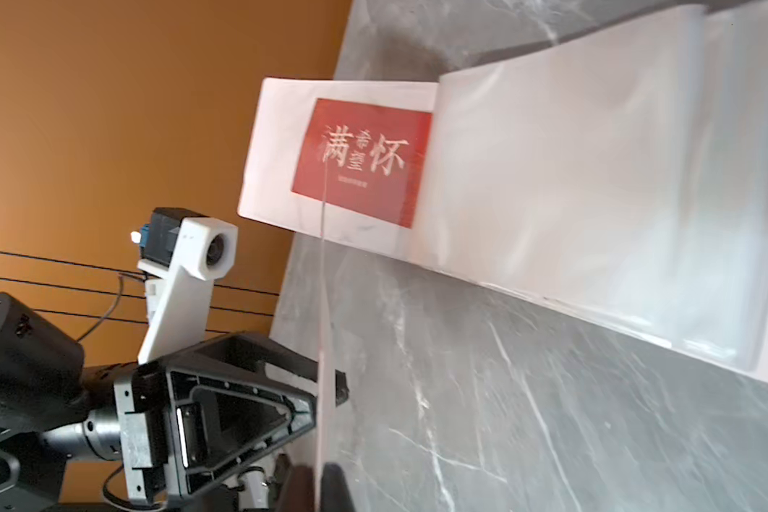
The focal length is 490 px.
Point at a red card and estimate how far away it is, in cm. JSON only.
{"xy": [361, 162], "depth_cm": 44.8}
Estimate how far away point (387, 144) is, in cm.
43.4
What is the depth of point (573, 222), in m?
0.273
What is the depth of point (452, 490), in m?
0.339
